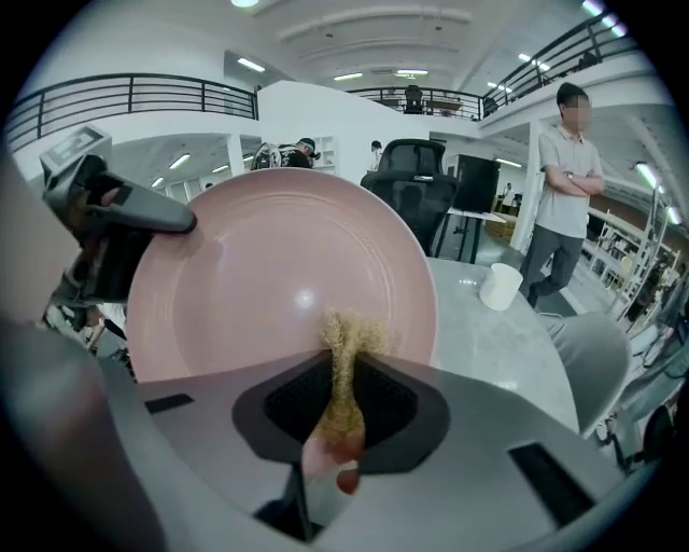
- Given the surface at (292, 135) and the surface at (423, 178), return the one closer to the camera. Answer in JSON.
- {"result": "surface at (423, 178)"}
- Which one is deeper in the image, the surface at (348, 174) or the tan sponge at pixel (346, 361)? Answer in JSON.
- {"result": "surface at (348, 174)"}
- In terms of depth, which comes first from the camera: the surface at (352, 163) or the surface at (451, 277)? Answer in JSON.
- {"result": "surface at (451, 277)"}
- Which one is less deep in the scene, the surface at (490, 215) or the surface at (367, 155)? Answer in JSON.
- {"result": "surface at (490, 215)"}
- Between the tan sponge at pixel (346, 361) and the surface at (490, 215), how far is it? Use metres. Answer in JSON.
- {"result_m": 1.73}
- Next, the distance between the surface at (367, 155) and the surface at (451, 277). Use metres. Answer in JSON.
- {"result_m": 3.28}
